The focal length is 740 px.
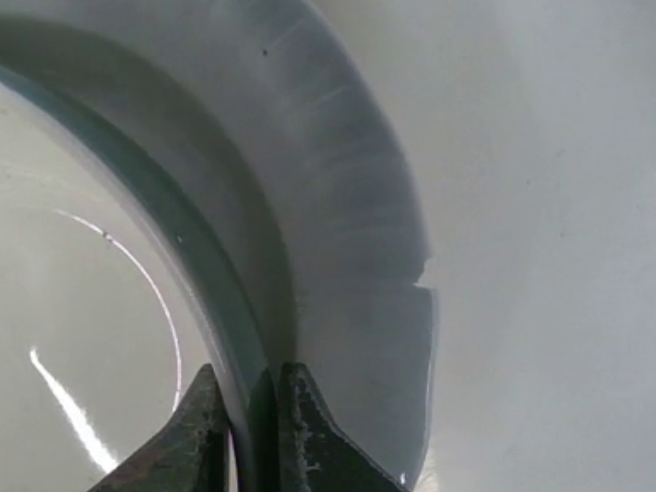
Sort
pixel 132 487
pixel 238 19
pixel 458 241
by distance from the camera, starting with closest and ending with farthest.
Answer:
1. pixel 132 487
2. pixel 238 19
3. pixel 458 241

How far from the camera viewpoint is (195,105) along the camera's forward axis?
0.559ft

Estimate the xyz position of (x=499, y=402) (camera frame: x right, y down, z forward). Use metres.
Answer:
(0.044, 0.040, 0.191)

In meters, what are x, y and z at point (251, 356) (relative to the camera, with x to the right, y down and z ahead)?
(-0.014, 0.020, 0.130)

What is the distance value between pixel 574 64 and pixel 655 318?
0.208 ft

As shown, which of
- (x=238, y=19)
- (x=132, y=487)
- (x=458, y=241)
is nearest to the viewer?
(x=132, y=487)

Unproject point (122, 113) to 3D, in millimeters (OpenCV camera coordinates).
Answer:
(-48, -31, 170)

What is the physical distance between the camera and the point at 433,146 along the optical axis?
0.185 m

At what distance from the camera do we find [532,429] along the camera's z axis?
0.190 m

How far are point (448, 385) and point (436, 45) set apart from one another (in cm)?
8.5

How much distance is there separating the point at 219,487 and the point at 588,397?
12.9 centimetres

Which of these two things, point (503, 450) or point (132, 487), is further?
point (503, 450)

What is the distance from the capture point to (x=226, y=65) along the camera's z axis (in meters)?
0.169

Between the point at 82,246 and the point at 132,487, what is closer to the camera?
the point at 132,487

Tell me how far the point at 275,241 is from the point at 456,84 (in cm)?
5.8

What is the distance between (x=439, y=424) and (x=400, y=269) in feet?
0.156

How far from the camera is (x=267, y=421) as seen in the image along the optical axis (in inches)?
4.82

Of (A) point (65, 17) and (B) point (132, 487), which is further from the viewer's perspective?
(A) point (65, 17)

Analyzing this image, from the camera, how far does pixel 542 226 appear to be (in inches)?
7.21

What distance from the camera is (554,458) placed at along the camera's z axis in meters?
0.190

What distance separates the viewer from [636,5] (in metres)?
0.173

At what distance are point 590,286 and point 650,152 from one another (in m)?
0.034

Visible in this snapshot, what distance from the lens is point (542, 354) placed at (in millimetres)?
187
